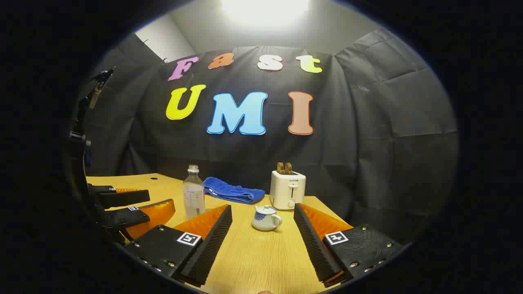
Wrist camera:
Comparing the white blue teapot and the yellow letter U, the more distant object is the yellow letter U.
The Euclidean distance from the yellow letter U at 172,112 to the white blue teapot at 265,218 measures 0.903m.
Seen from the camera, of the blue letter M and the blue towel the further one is the blue letter M.
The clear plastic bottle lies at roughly 0.277m from the camera.
